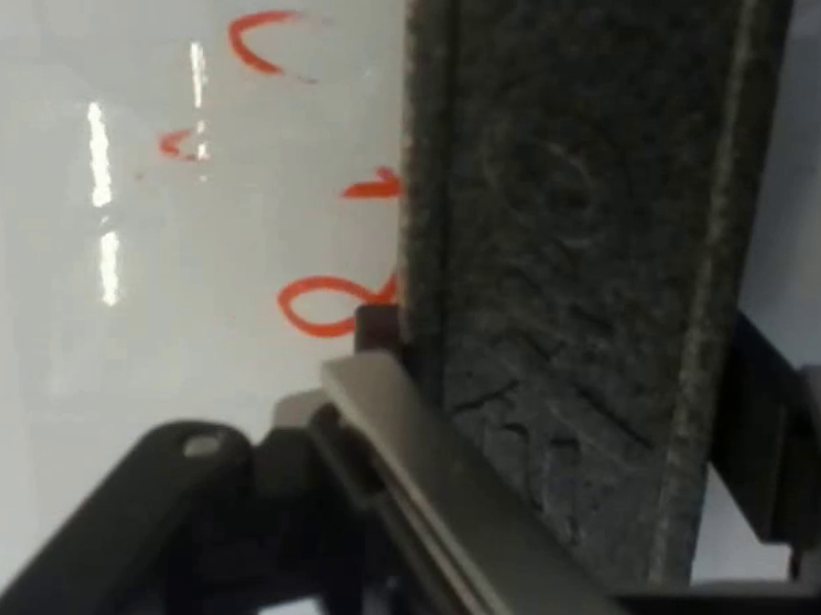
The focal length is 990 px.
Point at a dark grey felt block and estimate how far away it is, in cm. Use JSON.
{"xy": [597, 7], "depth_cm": 13.2}
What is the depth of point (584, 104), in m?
0.14
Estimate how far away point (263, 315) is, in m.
0.18
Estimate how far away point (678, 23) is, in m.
0.13
